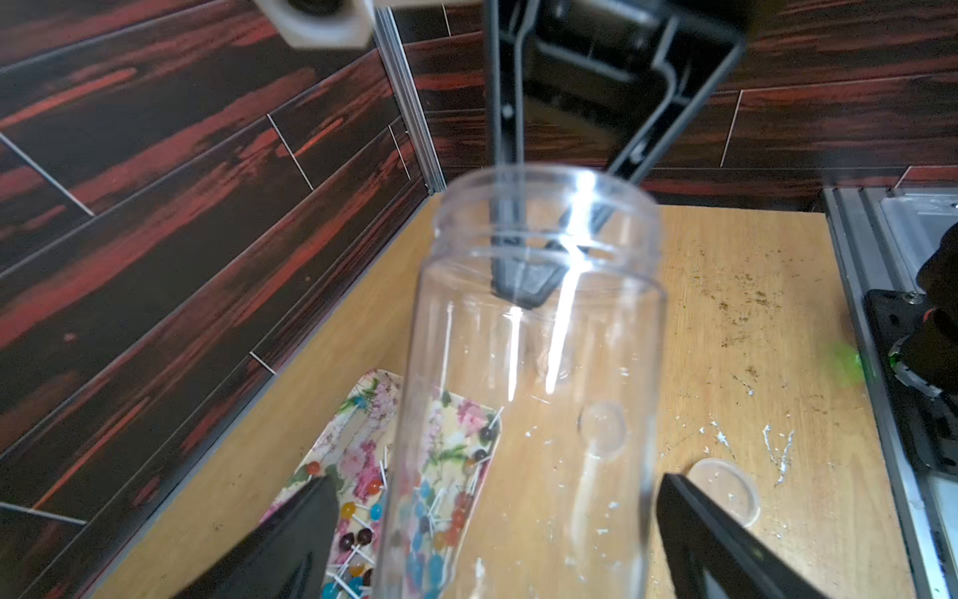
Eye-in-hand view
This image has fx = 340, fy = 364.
> Can you confirm the flowered tray at column 347, row 456 lies to the right of the end effector?
A. Yes
B. No
B
> how far ahead of the gripper tips is the flowered tray at column 347, row 456 along its axis
A. 0.074 m
B. 0.359 m
C. 0.125 m
D. 0.212 m
D
